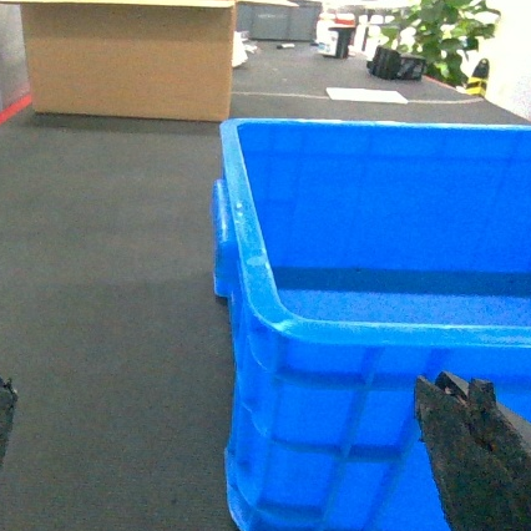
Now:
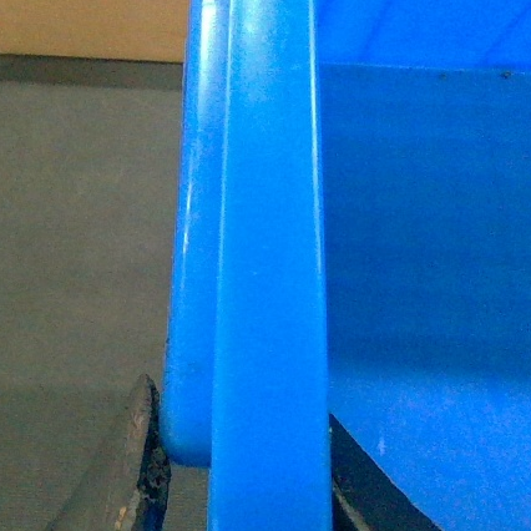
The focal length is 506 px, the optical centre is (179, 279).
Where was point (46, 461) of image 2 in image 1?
[99, 313]
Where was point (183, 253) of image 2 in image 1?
moved
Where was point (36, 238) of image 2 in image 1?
[78, 208]
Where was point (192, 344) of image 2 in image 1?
moved
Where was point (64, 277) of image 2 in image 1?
[102, 227]
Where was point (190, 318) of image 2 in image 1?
moved
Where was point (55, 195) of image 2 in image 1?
[91, 186]
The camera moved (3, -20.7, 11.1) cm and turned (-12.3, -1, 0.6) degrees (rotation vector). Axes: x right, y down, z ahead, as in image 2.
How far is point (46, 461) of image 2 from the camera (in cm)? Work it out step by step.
In image 1: (99, 313)
Lens distortion: small
With the camera's turn undone = (99, 313) rotated by (12.3, 1, -0.6) degrees = (107, 205)
Shift in y = 205 - 461 = -256 px
Pixels from centre = 205 - 279 = -74 px
Depth = (focal length * move down - pixels from centre * move ahead) / shift = (506 * (-20.7) - (-74) * 11.1) / (-256) = (-10474.2 - (-821.4)) / (-256) = -9652.8 / (-256) = 37.7 cm
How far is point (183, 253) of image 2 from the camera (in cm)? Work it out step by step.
In image 1: it moved, so can't triangulate
Depth ≈ 7.7 cm
